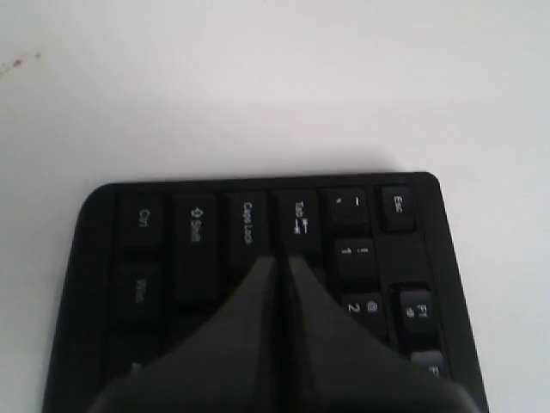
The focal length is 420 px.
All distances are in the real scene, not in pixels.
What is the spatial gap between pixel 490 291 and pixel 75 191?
174mm

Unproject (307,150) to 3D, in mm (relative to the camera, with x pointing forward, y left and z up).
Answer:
(191, -15, 18)

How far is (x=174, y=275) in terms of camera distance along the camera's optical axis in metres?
0.147

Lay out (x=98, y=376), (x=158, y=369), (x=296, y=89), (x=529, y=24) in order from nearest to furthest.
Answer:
(x=158, y=369) → (x=98, y=376) → (x=296, y=89) → (x=529, y=24)

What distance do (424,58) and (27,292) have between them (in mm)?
205

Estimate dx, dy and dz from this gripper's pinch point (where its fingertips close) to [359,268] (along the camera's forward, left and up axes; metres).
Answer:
(0.031, -0.029, 0.005)

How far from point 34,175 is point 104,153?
2.8cm

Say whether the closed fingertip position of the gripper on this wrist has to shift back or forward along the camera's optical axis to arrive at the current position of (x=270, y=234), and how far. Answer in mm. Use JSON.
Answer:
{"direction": "forward", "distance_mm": 36}

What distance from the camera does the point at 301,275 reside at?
10.1 centimetres

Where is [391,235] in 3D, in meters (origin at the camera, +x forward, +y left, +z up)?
(0.160, -0.044, -0.017)

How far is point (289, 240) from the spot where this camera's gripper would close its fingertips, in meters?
0.037

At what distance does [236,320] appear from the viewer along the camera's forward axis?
7.9cm

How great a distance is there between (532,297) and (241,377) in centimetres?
16.1

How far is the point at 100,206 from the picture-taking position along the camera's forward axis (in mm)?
159

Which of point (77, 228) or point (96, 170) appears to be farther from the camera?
point (96, 170)

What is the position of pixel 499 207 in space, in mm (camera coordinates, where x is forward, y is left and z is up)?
(187, -99, -8)

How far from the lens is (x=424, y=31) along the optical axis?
0.221 metres

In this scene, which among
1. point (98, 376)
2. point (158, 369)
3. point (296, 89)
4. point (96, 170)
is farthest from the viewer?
point (296, 89)

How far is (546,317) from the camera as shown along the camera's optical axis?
172 millimetres

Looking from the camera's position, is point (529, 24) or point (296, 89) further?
point (529, 24)

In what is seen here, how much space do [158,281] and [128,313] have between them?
0.014 metres

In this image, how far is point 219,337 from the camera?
0.237ft

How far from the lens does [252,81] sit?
0.664ft

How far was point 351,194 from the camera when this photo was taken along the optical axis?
6.38 inches

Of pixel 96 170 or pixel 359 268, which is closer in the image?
pixel 359 268

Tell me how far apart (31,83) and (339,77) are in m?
0.142

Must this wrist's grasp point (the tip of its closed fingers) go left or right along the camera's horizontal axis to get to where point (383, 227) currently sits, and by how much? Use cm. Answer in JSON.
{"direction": "right", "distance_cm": 4.0}
